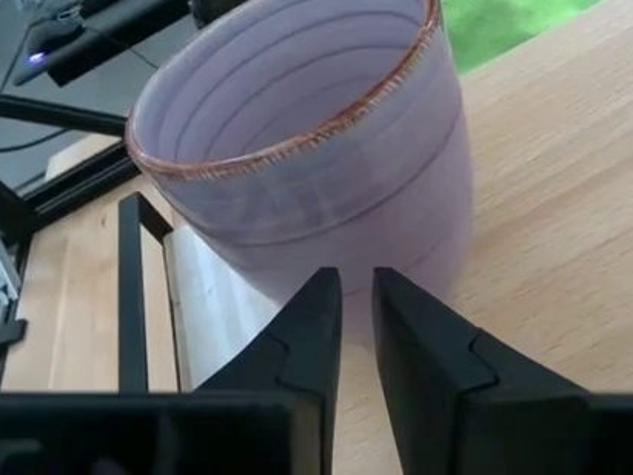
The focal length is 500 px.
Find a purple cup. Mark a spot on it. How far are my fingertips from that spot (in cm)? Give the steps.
Where the fingertips would meet: at (364, 287), depth ~ 10.9 cm
Purple cup: at (299, 145), depth ~ 10.6 cm
Ahead = object depth - fingertip depth = 10.6 - 10.9 = -0.3 cm
Right of the fingertips ~ -1.4 cm
Down from the fingertips ~ -3.0 cm
Distance = sqrt(ahead**2 + right**2 + down**2) = sqrt((-0.3)**2 + (-1.4)**2 + (-3.0)**2) = 3.3 cm
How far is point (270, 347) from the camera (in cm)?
6.9
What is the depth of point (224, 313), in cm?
21.9
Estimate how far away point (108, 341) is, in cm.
45.1
